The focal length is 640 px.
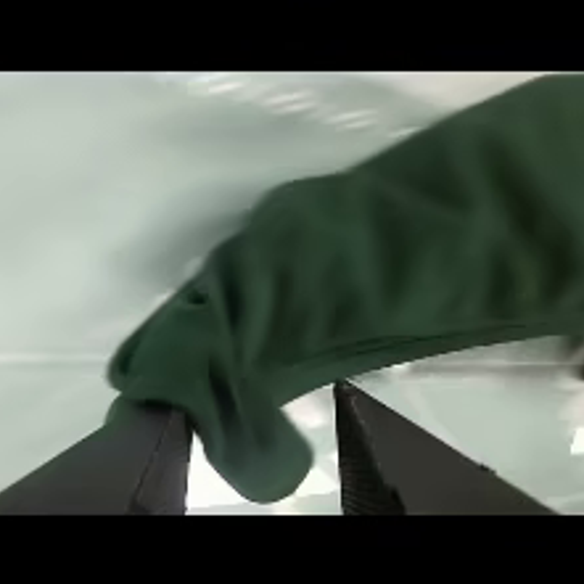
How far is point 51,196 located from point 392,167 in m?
0.162

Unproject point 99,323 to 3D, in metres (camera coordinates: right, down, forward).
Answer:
(-0.078, 0.013, 0.254)

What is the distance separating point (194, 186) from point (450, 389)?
0.214m

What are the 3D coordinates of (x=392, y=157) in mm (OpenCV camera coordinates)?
(49, -66, 313)

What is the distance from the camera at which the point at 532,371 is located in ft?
1.406

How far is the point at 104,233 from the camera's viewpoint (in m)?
0.244

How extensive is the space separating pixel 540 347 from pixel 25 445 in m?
0.324

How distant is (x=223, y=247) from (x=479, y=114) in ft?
0.500

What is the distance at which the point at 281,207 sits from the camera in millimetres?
279

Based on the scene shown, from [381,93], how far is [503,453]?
0.271 m

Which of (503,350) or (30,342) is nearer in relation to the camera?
(30,342)

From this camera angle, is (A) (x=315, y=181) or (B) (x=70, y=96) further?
(A) (x=315, y=181)

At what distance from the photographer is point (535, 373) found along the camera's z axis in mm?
431

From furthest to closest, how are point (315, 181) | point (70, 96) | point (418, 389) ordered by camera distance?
1. point (418, 389)
2. point (315, 181)
3. point (70, 96)

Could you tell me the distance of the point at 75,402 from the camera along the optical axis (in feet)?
0.848

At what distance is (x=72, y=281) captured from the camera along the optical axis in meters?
0.243

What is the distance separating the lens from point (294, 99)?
0.883 ft

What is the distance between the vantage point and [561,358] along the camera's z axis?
442 millimetres

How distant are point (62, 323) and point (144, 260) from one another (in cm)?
4.1

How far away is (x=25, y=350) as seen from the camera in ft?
0.789

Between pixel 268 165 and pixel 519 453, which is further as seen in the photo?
pixel 519 453

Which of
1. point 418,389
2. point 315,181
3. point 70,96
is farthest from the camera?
point 418,389

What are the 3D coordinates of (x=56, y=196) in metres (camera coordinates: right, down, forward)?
(-0.086, -0.035, 0.230)
